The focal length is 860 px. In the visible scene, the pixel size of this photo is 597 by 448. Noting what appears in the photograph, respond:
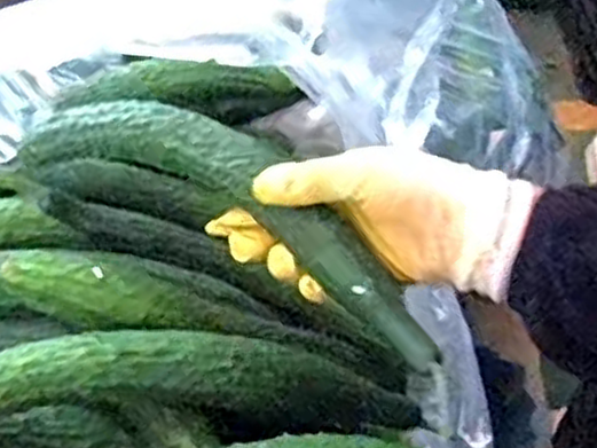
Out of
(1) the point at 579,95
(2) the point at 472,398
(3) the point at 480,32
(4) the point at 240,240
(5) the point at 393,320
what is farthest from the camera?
(1) the point at 579,95

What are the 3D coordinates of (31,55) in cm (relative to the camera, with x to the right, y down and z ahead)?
(-19.3, -12.3, 64.8)

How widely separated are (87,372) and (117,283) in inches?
2.44

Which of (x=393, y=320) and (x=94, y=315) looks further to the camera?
(x=94, y=315)

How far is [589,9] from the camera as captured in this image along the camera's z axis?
1.23 m

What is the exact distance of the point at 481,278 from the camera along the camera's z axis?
0.45 meters

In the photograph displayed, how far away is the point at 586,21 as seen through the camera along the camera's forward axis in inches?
49.04

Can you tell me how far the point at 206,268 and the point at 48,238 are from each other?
4.35 inches

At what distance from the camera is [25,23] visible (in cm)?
66.6

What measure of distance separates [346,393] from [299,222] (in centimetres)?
11.5

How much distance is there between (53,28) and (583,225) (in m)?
0.43

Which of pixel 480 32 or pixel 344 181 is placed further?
pixel 480 32

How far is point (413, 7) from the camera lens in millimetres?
758

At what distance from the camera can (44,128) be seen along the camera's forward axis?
52.1 centimetres

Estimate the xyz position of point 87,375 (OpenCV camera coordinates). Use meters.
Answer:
(-0.112, 0.081, 0.477)

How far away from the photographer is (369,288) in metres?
0.45

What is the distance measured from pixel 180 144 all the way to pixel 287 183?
7.8 centimetres

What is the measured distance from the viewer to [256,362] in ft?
1.62

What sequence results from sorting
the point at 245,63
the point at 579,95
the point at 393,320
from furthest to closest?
the point at 579,95 → the point at 245,63 → the point at 393,320

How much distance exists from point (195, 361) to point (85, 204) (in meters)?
0.17

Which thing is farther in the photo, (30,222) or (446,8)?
(446,8)

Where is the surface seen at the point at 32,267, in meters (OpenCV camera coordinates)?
(-0.153, 0.025, 0.518)

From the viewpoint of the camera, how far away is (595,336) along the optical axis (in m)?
0.43
